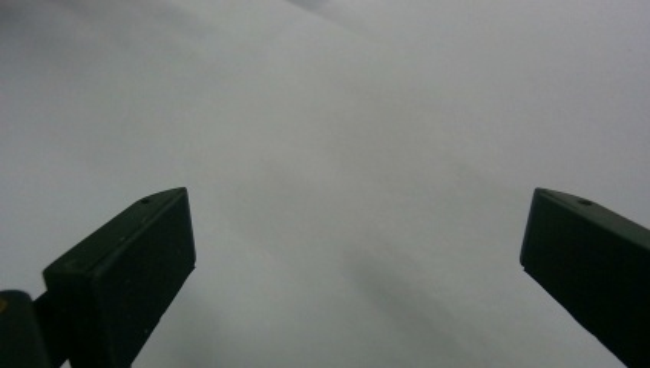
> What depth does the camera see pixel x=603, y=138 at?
18.0 centimetres.
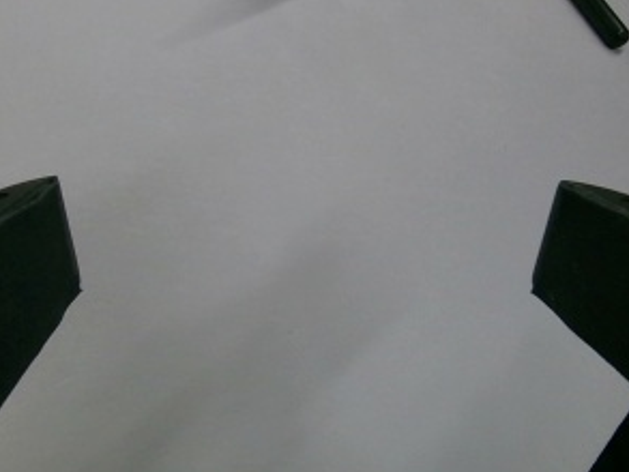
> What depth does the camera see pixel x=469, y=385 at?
17.5 centimetres.
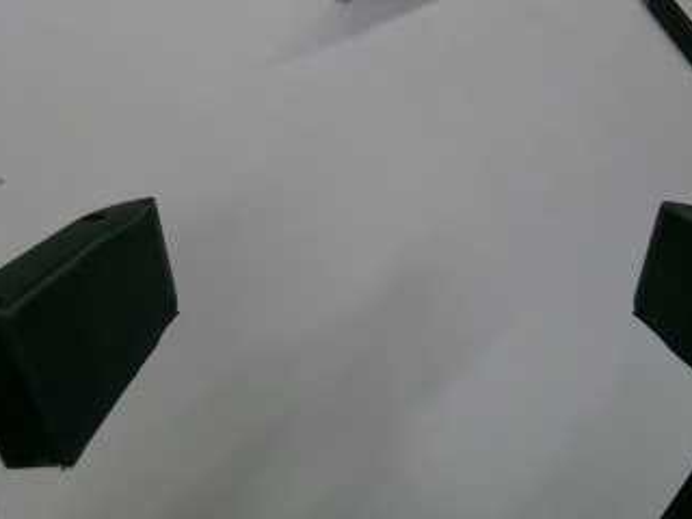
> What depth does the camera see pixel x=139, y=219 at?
7.9 centimetres.
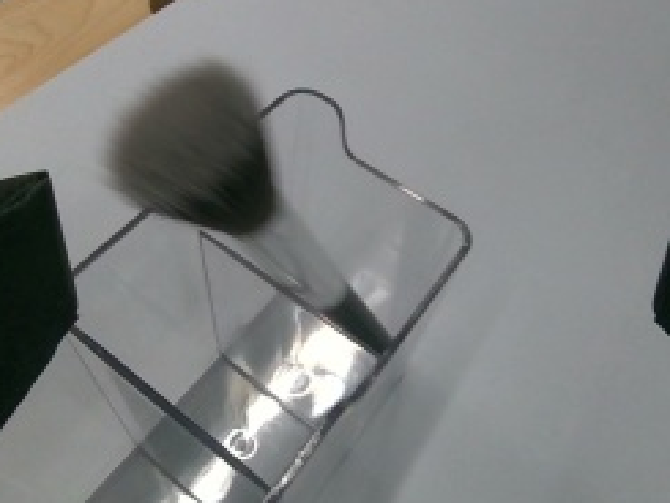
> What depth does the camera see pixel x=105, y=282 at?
13.0 centimetres.
